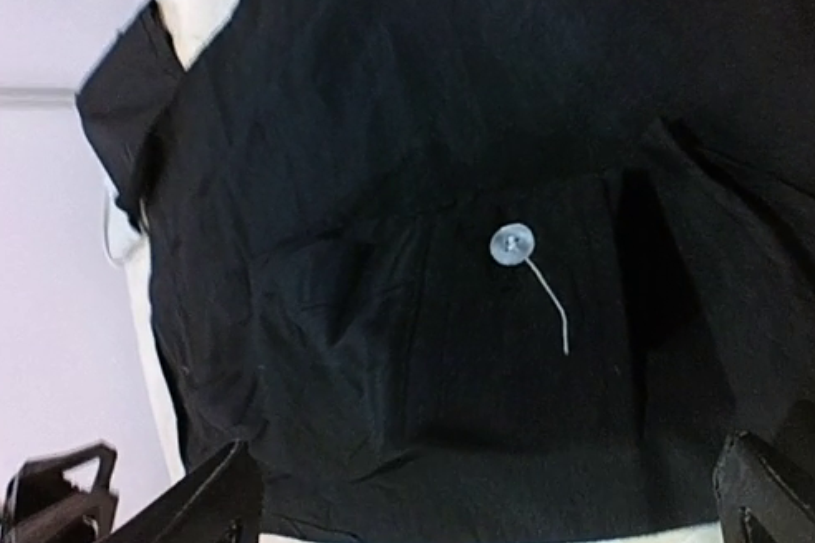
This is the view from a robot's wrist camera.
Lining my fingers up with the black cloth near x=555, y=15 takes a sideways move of 2.2 centimetres right.
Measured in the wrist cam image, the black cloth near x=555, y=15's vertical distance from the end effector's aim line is 6.5 centimetres up.
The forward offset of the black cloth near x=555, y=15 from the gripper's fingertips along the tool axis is 11.5 centimetres.
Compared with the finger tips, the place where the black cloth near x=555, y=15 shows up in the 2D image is higher.
